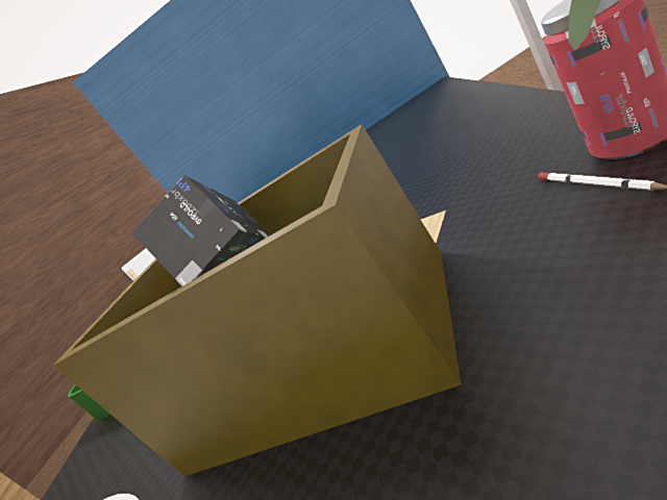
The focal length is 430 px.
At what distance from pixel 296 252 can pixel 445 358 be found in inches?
5.39

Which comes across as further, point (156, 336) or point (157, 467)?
point (157, 467)

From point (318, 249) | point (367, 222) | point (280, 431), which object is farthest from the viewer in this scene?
point (280, 431)

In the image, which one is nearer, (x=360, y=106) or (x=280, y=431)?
(x=280, y=431)

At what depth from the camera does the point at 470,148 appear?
697 millimetres

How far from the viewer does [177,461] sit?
425 mm

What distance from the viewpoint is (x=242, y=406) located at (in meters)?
0.37

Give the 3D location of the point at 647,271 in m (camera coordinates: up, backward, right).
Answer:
(-0.015, -0.306, 0.223)

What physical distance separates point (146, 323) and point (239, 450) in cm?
15.6

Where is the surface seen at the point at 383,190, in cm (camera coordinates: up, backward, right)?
(5.4, -38.7, 4.4)

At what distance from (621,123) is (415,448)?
13.83 inches

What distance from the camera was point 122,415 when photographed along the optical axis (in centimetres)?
39.9

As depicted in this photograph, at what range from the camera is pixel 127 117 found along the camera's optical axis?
1.31 meters

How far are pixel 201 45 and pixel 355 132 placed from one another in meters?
1.03

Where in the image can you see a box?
[197,230]

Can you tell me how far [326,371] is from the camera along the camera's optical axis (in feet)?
1.10

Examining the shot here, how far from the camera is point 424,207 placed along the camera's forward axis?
617 mm

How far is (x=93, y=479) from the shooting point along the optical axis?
54.7cm
